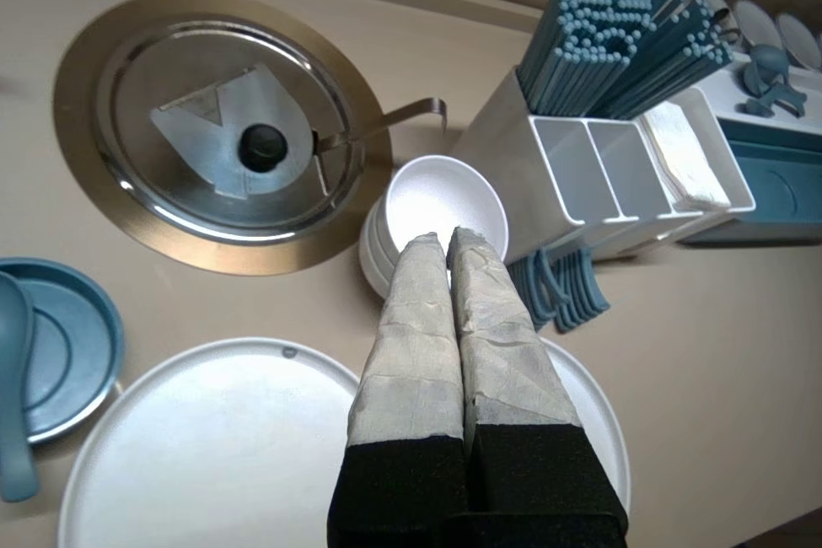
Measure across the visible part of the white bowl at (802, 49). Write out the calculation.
True size ≈ 9.6 cm
Opposite edges: (785, 13), (813, 70)
Size in pixels = √((813 − 785)² + (70 − 13)²) = 64 px
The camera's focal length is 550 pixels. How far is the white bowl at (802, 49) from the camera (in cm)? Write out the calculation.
Distance = focal length × true size ÷ size in pixels = 550 × 9.6 ÷ 64 = 82.5 cm
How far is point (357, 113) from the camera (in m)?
0.568
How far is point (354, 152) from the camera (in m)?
0.549
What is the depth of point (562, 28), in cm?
38.3
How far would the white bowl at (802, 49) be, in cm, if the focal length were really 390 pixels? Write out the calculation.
Distance = focal length × true size ÷ size in pixels = 390 × 9.6 ÷ 64 = 58.5 cm
